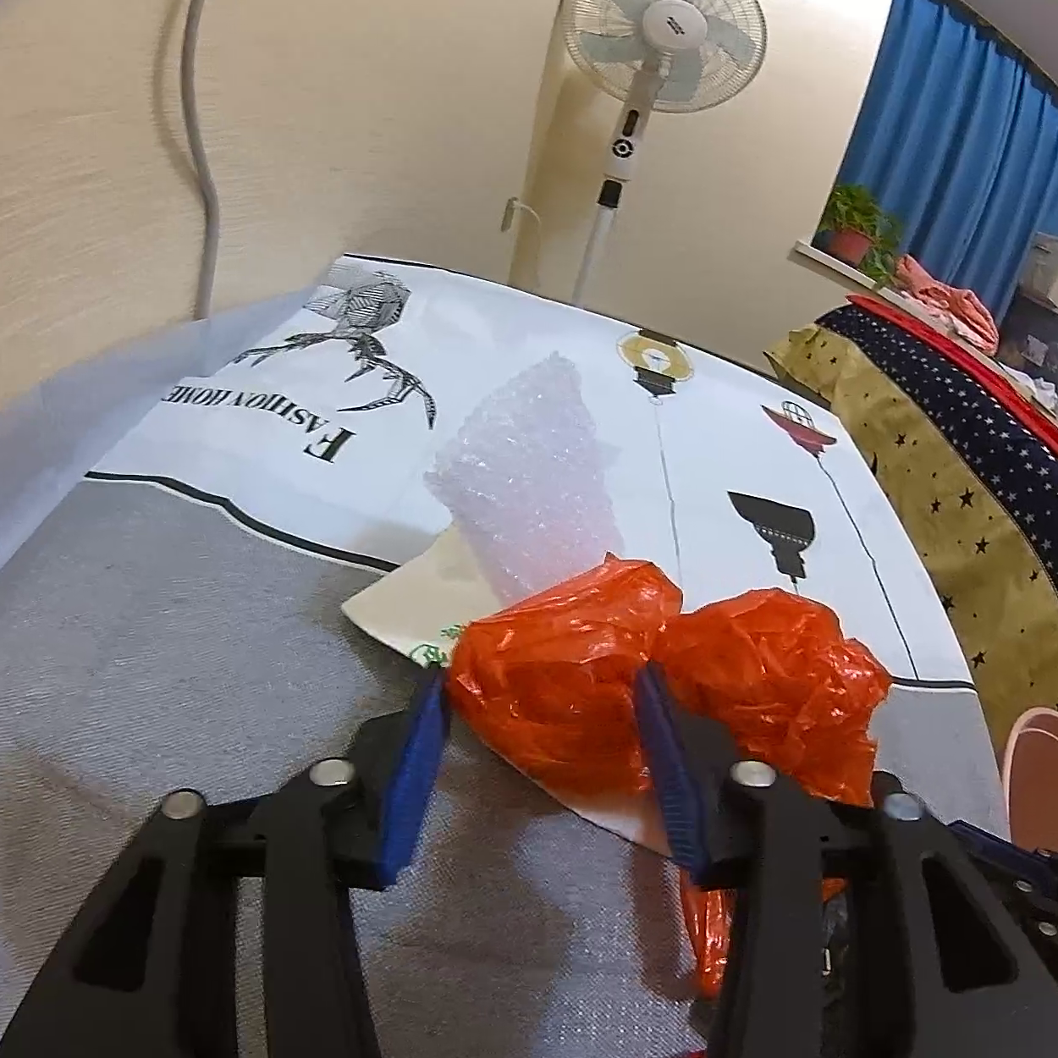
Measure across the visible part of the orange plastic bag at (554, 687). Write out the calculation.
Physical size ~ 5.1 cm
Opposite edges: (536, 779), (577, 576)
Size in pixels = sqrt((577 - 536)**2 + (779 - 576)**2) = 207 px
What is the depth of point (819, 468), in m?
0.343
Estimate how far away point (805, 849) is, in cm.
5.8
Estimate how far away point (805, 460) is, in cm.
34.3
